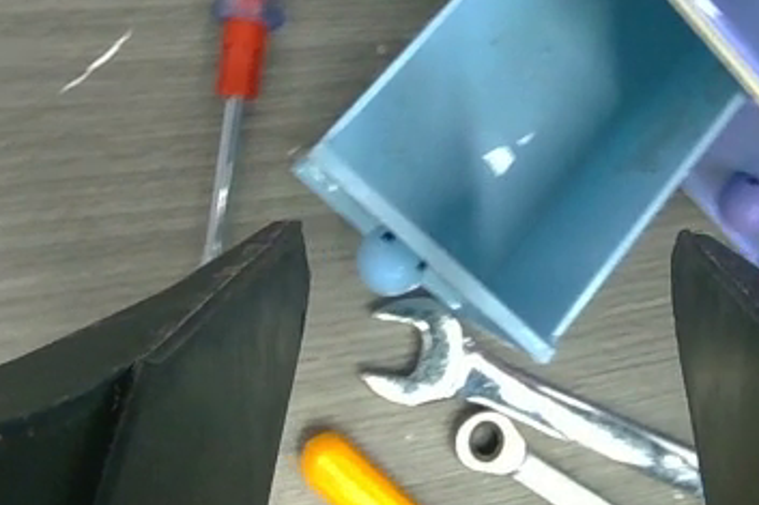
Query: Measuring how far the orange-handled screwdriver at x=362, y=495 is from the flat-blade screwdriver at x=248, y=11, with the tape's end hooked on the orange-handled screwdriver at x=362, y=495, which way does the tape run across the photo: left or right?
Result: left
Query: If the image were rotated 180 degrees, which side of the flat-blade screwdriver at x=248, y=11 would the orange-handled screwdriver at x=362, y=495 be on, right or left?
Result: left
Query: If rows were numbered upward starting from the bottom edge, which of the flat-blade screwdriver at x=248, y=11 or the orange-handled screwdriver at x=362, y=495 would be in a higher-numbered row?
Result: the flat-blade screwdriver
